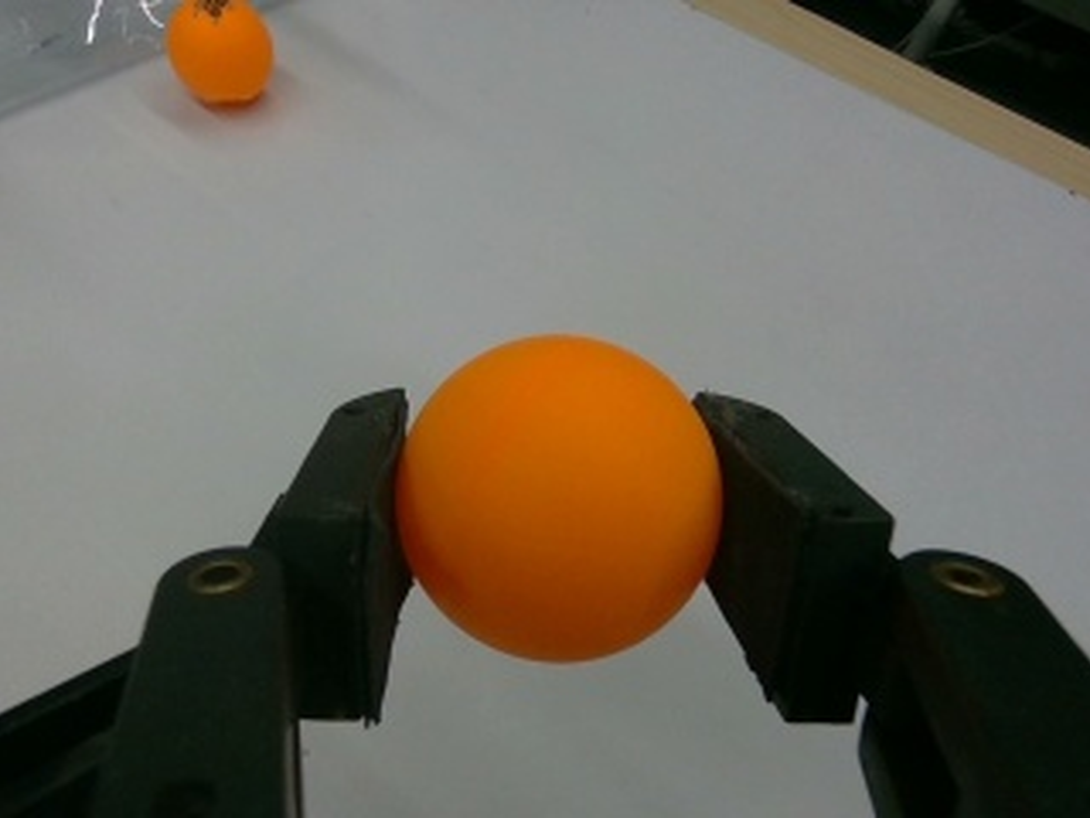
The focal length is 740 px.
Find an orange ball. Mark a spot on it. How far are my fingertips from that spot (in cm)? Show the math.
Where the fingertips would meet: pixel (547, 451), depth ~ 11.2 cm
Orange ball: pixel (216, 39), depth ~ 27.4 cm
Forward = object depth - fingertip depth = 27.4 - 11.2 = 16.2 cm
Right of the fingertips ~ -11.1 cm
Down from the fingertips ~ -14.4 cm
Straight-line distance = sqrt(forward**2 + right**2 + down**2) = sqrt(16.2**2 + (-11.1)**2 + (-14.4)**2) = 24.4 cm
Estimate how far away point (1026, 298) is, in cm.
29.1
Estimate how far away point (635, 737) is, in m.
0.186
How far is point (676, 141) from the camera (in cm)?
32.3
